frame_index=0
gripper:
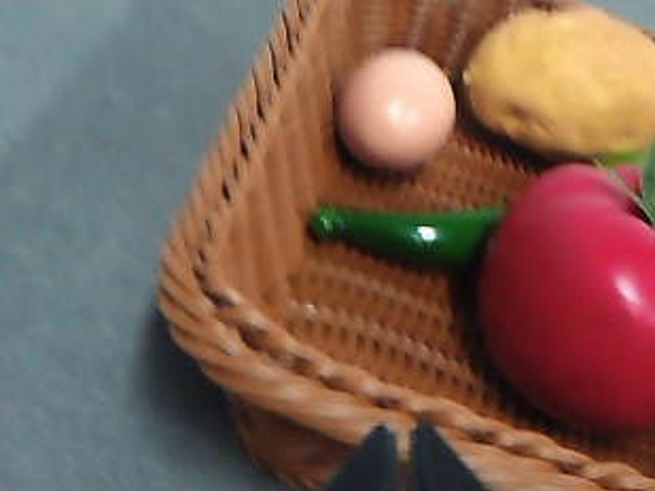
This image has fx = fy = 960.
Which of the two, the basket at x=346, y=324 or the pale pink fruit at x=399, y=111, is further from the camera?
The pale pink fruit

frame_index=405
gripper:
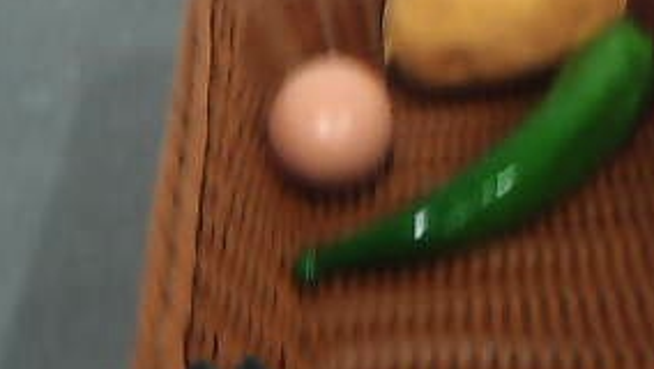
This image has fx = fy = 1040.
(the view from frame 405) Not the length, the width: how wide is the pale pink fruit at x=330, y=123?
1.7in

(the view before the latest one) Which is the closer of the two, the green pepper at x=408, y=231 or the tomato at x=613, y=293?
The tomato

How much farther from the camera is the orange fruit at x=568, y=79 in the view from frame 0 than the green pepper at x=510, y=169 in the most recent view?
2.1in

